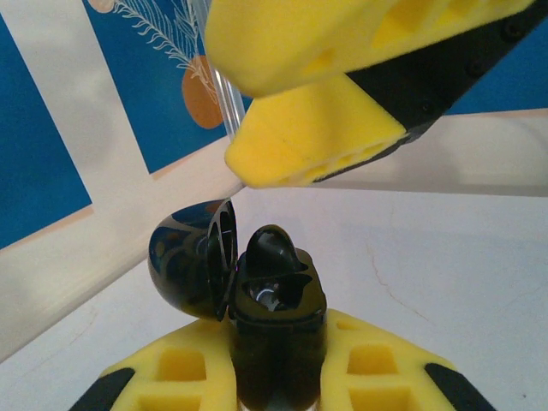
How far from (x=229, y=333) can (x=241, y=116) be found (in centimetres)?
81.0

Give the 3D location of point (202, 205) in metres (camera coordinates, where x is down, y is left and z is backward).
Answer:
(0.000, 0.018, -0.083)

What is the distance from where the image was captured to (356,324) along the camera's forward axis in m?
0.076

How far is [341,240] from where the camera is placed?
1.770 ft

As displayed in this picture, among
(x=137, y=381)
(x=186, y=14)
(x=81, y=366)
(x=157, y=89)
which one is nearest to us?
(x=137, y=381)

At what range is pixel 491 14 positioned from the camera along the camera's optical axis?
6.4 cm

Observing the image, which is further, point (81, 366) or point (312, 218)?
point (312, 218)

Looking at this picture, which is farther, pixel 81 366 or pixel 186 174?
pixel 186 174

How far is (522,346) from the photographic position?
12.24 inches

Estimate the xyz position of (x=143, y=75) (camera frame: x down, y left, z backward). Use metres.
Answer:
(-0.246, 0.250, -0.637)

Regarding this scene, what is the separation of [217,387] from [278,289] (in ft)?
0.081

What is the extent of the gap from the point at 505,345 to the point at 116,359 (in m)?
0.424

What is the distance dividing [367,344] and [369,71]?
0.316ft

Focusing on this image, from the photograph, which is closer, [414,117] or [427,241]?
[414,117]

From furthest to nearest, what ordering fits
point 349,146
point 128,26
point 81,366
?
point 128,26, point 81,366, point 349,146

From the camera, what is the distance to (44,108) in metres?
0.502

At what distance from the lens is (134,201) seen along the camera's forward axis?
0.634 meters

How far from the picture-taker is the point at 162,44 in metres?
0.668

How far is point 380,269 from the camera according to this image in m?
0.454

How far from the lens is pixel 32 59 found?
1.597 ft

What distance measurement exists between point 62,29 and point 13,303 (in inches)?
16.44

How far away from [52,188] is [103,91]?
0.187 m

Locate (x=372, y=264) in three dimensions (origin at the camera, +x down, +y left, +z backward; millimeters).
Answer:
(82, -137, -469)
